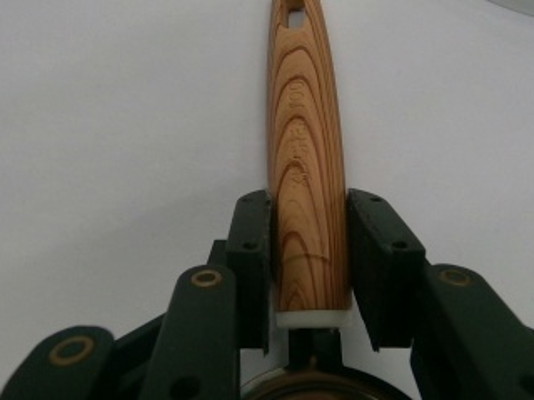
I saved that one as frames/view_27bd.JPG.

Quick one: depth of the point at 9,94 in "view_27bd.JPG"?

It's about 12.2 cm away.

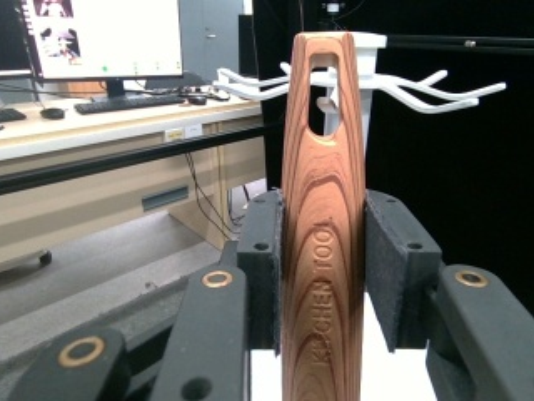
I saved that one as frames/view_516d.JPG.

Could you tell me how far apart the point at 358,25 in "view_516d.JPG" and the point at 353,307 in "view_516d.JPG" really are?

My estimate is 137.6 cm.

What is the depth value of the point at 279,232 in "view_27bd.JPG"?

About 9.0 cm.

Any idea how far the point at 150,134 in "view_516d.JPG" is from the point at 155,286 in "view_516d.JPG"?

About 69.0 cm.

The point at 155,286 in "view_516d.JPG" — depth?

167.2 cm.

